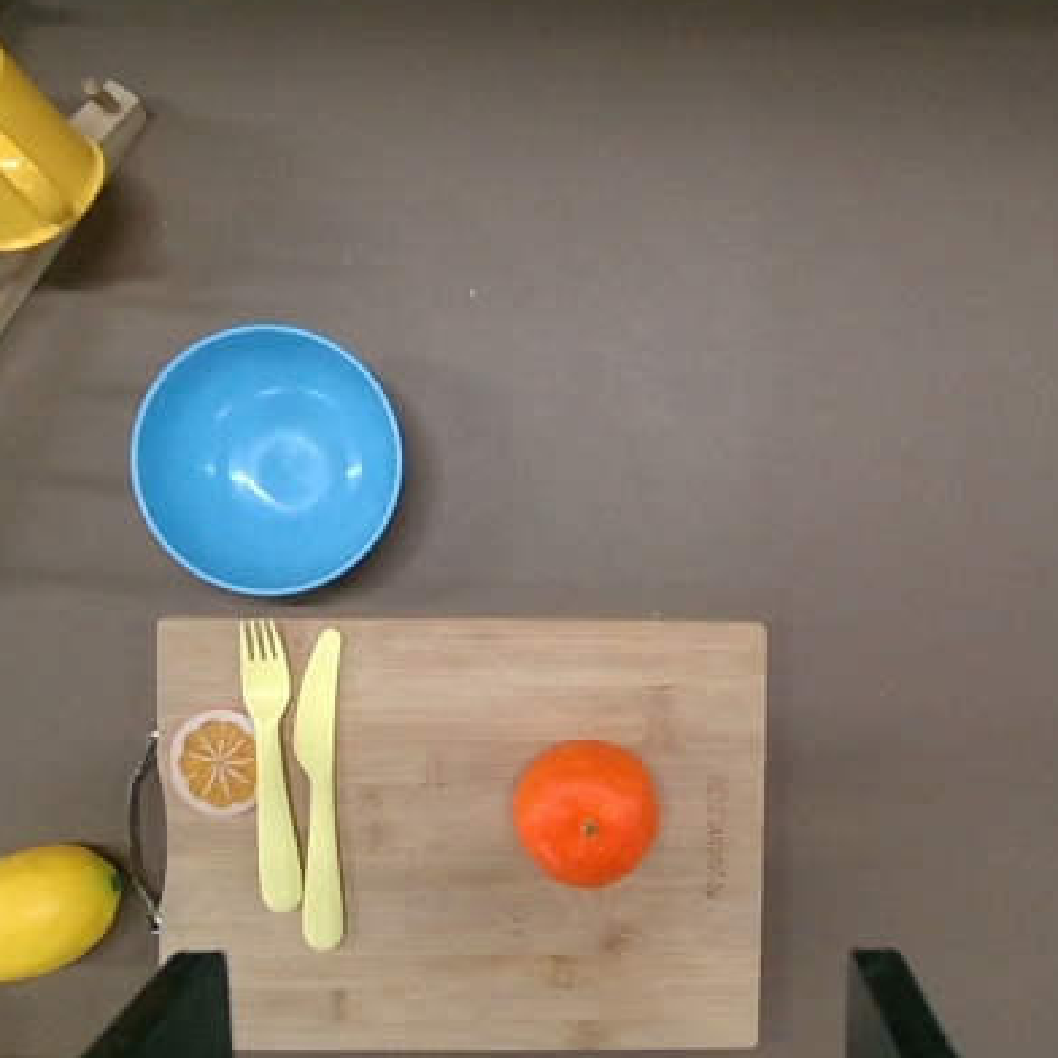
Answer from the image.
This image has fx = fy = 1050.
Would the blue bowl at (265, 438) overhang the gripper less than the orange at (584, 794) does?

no

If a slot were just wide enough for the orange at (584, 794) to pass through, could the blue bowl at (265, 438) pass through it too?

no

